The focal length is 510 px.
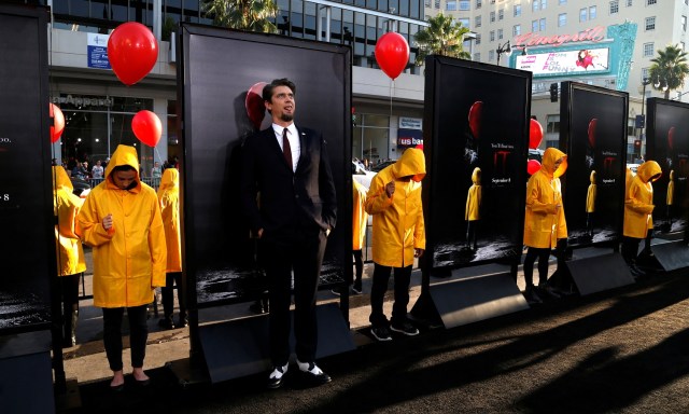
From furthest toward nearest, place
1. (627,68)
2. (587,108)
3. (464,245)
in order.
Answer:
(627,68) → (587,108) → (464,245)

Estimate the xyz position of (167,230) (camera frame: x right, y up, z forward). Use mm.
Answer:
(-1804, -236, 5172)

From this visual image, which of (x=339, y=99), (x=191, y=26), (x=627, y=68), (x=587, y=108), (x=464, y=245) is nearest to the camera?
(x=191, y=26)

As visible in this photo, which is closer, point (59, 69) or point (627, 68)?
point (59, 69)

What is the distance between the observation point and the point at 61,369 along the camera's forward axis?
361cm

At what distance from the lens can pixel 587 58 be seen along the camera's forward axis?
47688 millimetres

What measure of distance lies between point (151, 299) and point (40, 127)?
4.52ft

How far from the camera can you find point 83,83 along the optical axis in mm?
21578

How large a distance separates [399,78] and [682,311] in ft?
78.7

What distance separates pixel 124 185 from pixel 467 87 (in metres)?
3.49

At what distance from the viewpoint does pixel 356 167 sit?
14.7 metres

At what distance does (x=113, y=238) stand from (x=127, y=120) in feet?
70.6

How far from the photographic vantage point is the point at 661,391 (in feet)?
12.5

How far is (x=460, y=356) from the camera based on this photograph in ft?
14.6

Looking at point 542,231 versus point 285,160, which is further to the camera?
point 542,231

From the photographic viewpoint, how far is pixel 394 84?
28.5 meters

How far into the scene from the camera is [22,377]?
3301mm

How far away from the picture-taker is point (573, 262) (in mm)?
6824

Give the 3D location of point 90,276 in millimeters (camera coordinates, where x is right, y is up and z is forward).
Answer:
(-3890, -1065, 7789)

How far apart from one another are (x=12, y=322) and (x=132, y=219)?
989 millimetres

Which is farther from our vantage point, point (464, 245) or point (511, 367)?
point (464, 245)

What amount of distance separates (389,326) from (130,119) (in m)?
21.3

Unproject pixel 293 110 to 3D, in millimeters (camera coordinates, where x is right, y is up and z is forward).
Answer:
(-374, 705, 3717)
